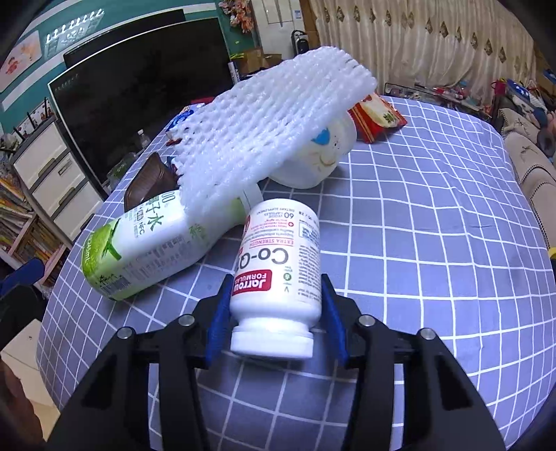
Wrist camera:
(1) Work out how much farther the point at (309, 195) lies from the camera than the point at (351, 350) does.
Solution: 4 inches
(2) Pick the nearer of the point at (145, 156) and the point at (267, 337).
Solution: The point at (267, 337)
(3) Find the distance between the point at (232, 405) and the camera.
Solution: 3 inches
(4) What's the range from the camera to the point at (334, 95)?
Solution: 4 inches
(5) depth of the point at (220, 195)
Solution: 5 inches
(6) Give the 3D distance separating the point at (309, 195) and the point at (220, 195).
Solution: 3 inches
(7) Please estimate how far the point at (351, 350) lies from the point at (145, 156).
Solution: 16 inches
